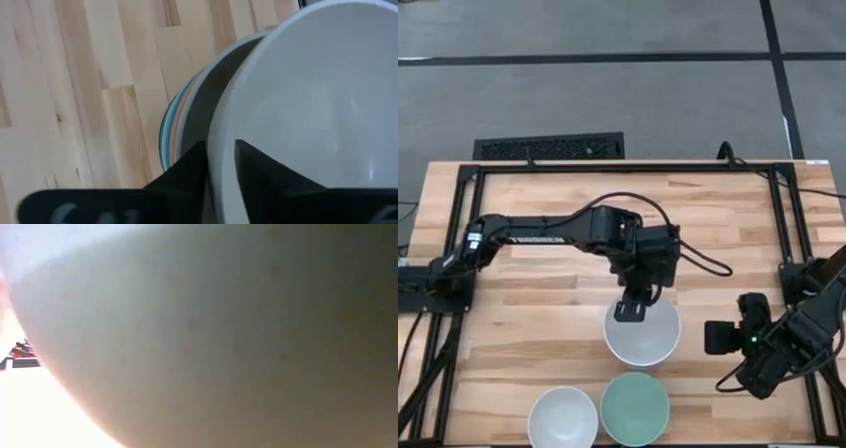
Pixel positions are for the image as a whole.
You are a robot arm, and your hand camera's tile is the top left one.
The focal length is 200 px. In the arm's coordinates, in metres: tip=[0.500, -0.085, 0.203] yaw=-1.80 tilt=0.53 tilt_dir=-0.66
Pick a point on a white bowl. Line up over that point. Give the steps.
White bowl: pixel (311, 93)
Going straight down, the gripper lands at: (176, 143)
Offset right in the image ≈ 0.074 m
Offset up in the image ≈ 0.038 m
Image right, in the arm's axes = (cos(yaw), sin(yaw)) = (cos(-1.80), sin(-1.80)) = (-0.227, -0.974)
Image up, in the arm's axes = (-sin(yaw), cos(yaw)) = (0.974, -0.227)
Move = offset right × image right + offset up × image up = 0.074 × (-0.227, -0.974) + 0.038 × (0.974, -0.227) = (0.020, -0.081) m
New position = tip + move = (0.500, -0.085) + (0.020, -0.081) = (0.520, -0.166) m
Distance to move = √(0.020² + (-0.081)²) = 0.083 m
Lined up before the move (within 0.02 m)? 0.083 ≥ 0.02, so no
